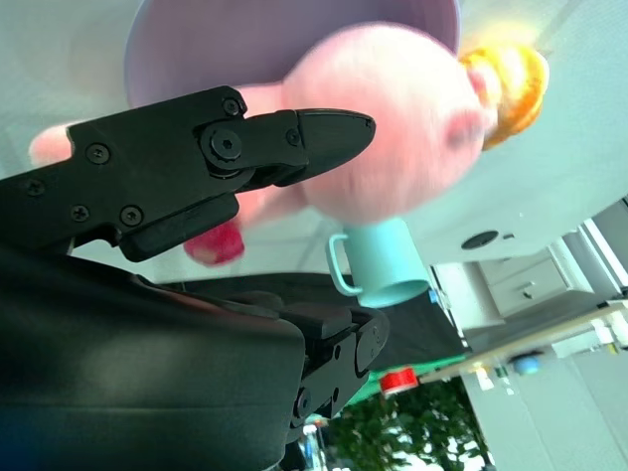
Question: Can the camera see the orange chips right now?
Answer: No.

